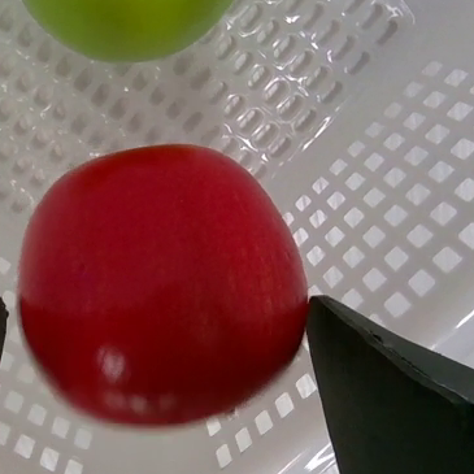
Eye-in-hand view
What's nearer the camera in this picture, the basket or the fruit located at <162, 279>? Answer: fruit
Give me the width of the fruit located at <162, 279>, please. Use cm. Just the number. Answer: 7.5
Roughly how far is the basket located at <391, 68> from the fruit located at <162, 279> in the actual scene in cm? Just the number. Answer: 15.3
